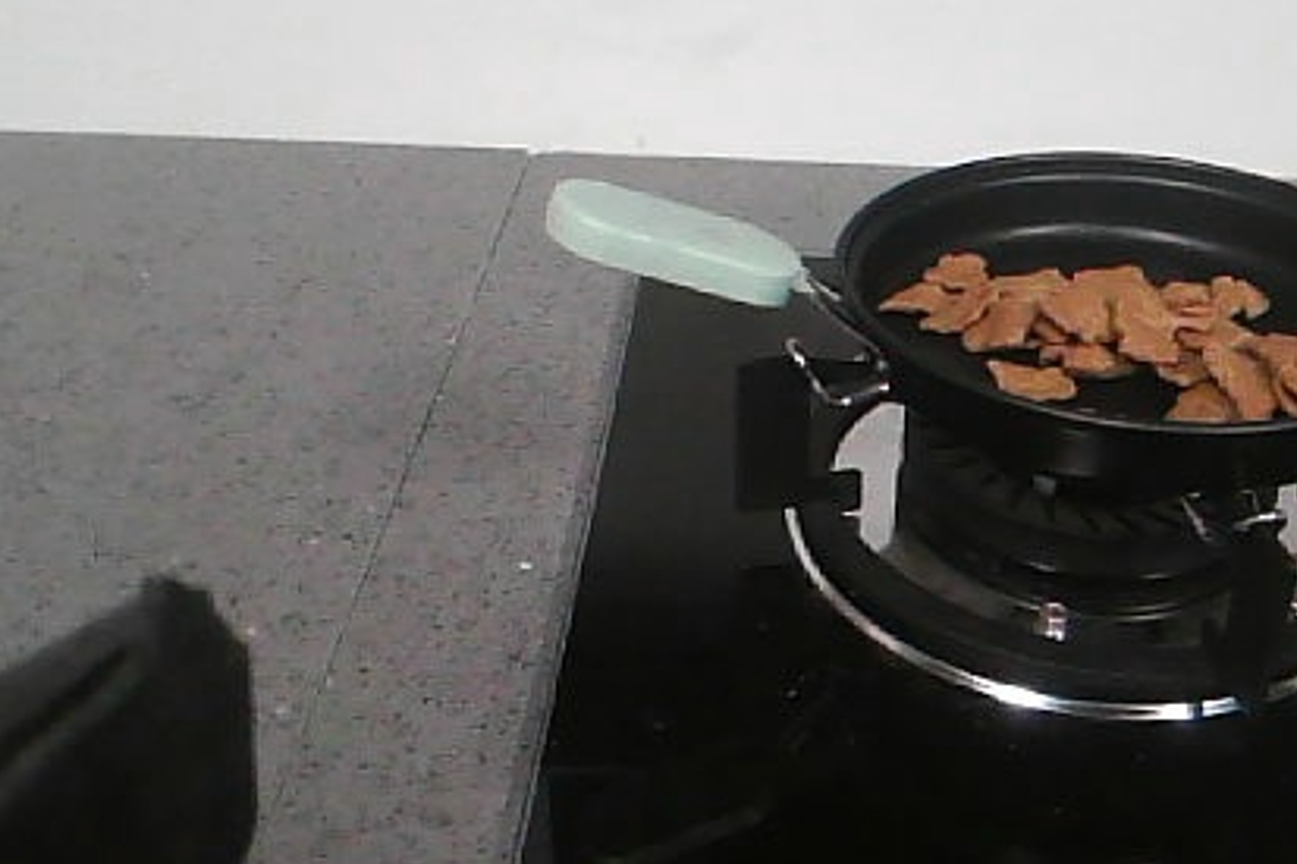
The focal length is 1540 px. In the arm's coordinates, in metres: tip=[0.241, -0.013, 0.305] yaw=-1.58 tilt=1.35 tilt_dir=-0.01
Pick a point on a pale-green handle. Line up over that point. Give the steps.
Pale-green handle: pixel (617, 224)
Going straight down, the gripper lands: below the image
Gap right in the image ≈ -0.044 m
Gap up in the image ≈ 0.250 m
Image right, in the arm's axes = (cos(yaw), sin(yaw)) = (cos(-1.58), sin(-1.58)) = (-0.009, -1.000)
Image up, in the arm's axes = (-sin(yaw), cos(yaw)) = (1.000, -0.009)
Move = gap right * image right + gap up * image up = -0.044 * (-0.009, -1.000) + 0.250 * (1.000, -0.009) = (0.250, 0.042) m
Target = tip + move = (0.241, -0.013) + (0.250, 0.042) = (0.491, 0.029) m
Distance to move = sqrt(0.250^2 + 0.042^2) = 0.254 m
Lined up before moving (within 0.02 m)? 0.254 >= 0.02, so no
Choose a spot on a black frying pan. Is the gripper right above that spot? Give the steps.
Black frying pan: pixel (1188, 221)
Going straight down, the gripper lands: below the image
Gap right in the image ≈ 0.123 m
Gap up in the image ≈ 0.354 m
Image right, in the arm's axes = (cos(yaw), sin(yaw)) = (cos(-1.58), sin(-1.58)) = (-0.009, -1.000)
Image up, in the arm's axes = (-sin(yaw), cos(yaw)) = (1.000, -0.009)
Move = gap right * image right + gap up * image up = 0.123 * (-0.009, -1.000) + 0.354 * (1.000, -0.009) = (0.353, -0.126) m
Target = tip + move = (0.241, -0.013) + (0.353, -0.126) = (0.594, -0.139) m
Distance to move = sqrt(0.353^2 + (-0.126)^2) = 0.375 m
Lined up (within 0.02 m)? 0.375 >= 0.02, so no
